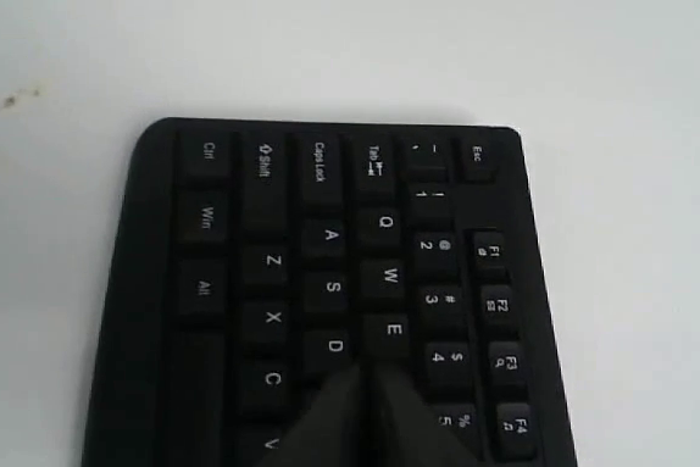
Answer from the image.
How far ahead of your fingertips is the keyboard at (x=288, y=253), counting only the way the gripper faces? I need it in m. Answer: 0.085 m.
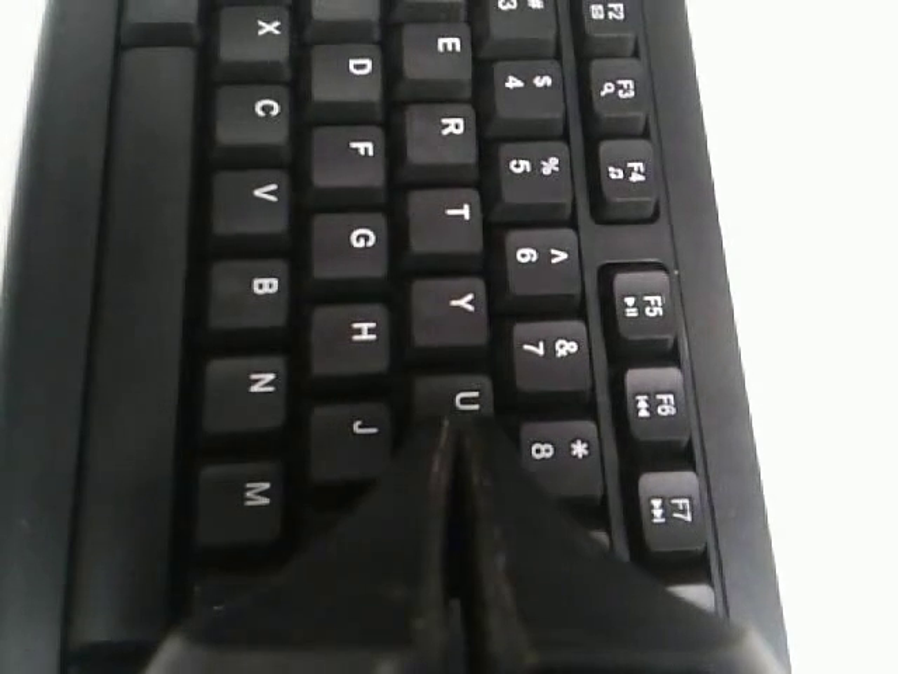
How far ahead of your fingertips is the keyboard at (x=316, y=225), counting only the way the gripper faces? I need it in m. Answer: 0.032 m.
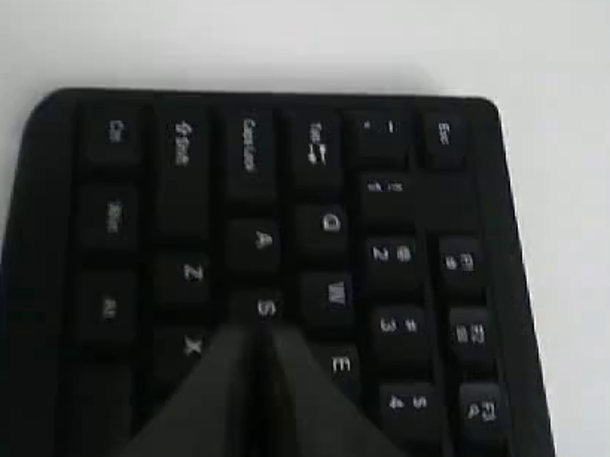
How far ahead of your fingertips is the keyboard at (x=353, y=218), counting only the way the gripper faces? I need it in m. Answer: 0.089 m.
